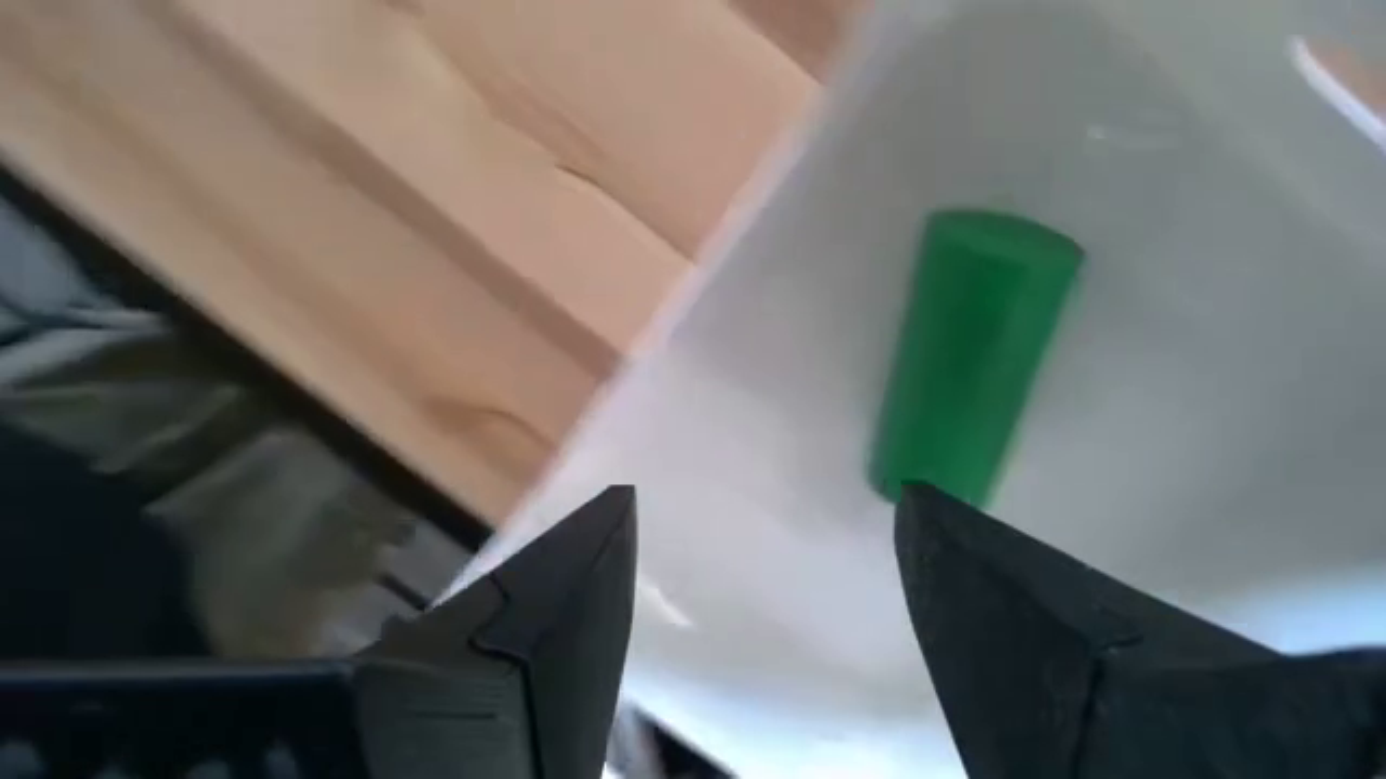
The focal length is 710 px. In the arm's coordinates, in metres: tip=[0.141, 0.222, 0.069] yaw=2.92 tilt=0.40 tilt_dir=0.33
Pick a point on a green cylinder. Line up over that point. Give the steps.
Green cylinder: at (999, 262)
Where the gripper would land: (857, 313)
Gap right in the picture ≈ 0.028 m
Gap up in the picture ≈ 0.023 m
Picture right, in the arm's axes = (cos(yaw), sin(yaw)) = (cos(2.92), sin(2.92)) = (-0.976, 0.220)
Picture up, in the arm's axes = (-sin(yaw), cos(yaw)) = (-0.220, -0.976)
Move = gap right · picture right + gap up · picture up = 0.028 · (-0.976, 0.220) + 0.023 · (-0.220, -0.976) = (-0.032, -0.016) m
New position = tip + move = (0.141, 0.222) + (-0.032, -0.016) = (0.109, 0.206) m
Distance to move = √((-0.032)² + (-0.016)²) = 0.036 m
Lined up already (within 0.02 m)? 0.036 ≥ 0.02, so no
